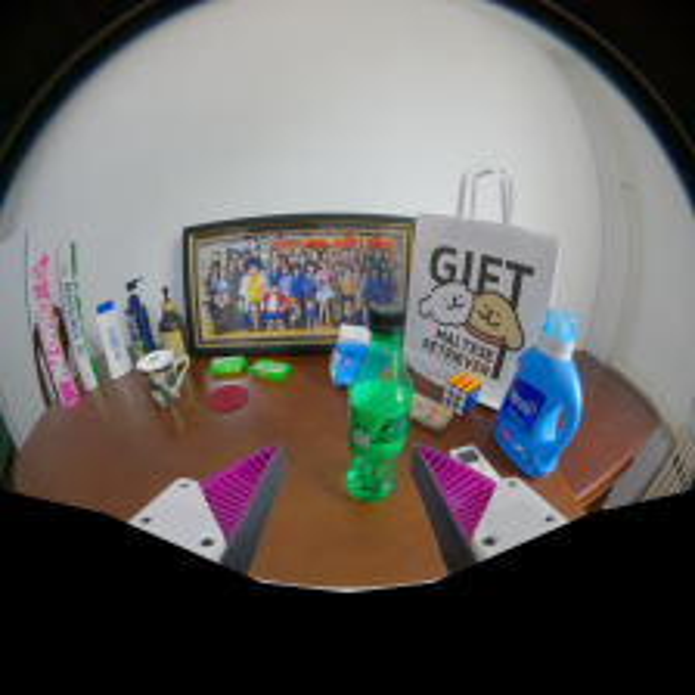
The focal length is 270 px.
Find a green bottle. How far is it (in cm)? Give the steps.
Pixel: (376, 426)
Endpoints: (348, 402), (410, 404)
Apparent size = √((410 − 348)² + (404 − 402)²) = 62 px
Real size ≈ 5.9 cm
Depth = focal length × real size ÷ apparent size = 270 × 5.9 ÷ 62 = 25.7 cm
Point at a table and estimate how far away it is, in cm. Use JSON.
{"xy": [327, 535], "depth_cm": 26.2}
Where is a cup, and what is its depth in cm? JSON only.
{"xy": [165, 376], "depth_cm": 44.4}
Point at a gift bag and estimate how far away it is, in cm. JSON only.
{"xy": [482, 305], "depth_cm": 45.4}
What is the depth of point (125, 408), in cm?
43.4
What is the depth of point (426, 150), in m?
0.609
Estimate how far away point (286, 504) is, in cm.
30.2
